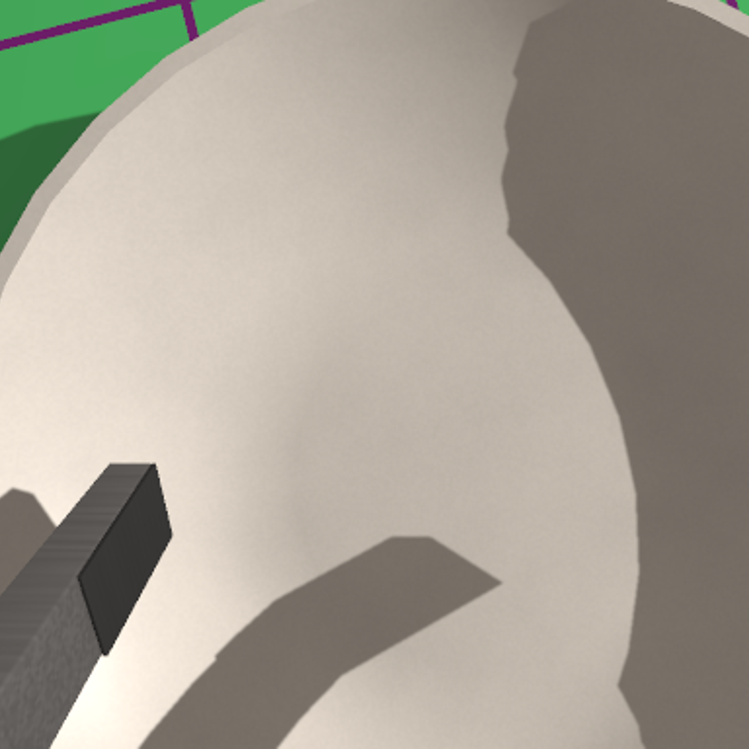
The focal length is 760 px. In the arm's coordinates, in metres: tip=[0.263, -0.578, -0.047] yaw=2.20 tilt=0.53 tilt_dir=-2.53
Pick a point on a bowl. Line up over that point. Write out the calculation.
Bowl: at (474, 377)
Where the gripper would land: (476, 482)
Error right in the picture ≈ 0.000 m
Error up in the picture ≈ 0.020 m
Picture right, in the arm's axes = (cos(yaw), sin(yaw)) = (cos(2.20), sin(2.20)) = (-0.589, 0.808)
Picture up, in the arm's axes = (-sin(yaw), cos(yaw)) = (-0.808, -0.589)
Move = error right × picture right + error up × picture up = 0.000 × (-0.589, 0.808) + 0.020 × (-0.808, -0.589) = (-0.016, -0.012) m
New position = tip + move = (0.263, -0.578) + (-0.016, -0.012) = (0.247, -0.590) m
Distance to move = √((-0.016)² + (-0.012)²) = 0.02000 m
Lined up already (within 0.02 m)? 0.02000 ≥ 0.02, so no
